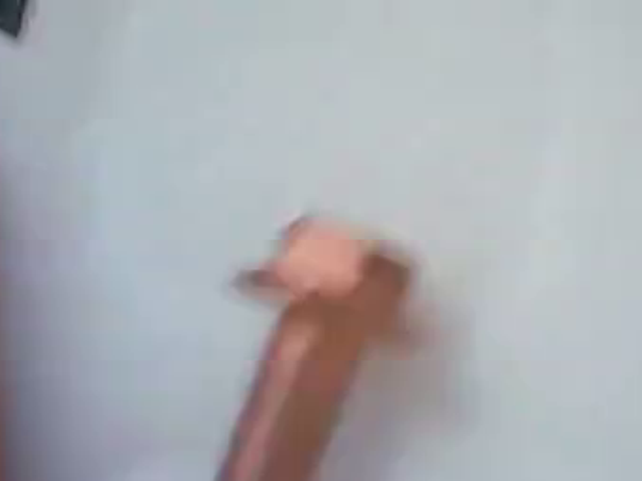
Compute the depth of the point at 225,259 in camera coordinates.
8.5 in
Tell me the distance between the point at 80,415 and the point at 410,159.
4.3 in
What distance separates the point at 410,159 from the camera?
8.1 in
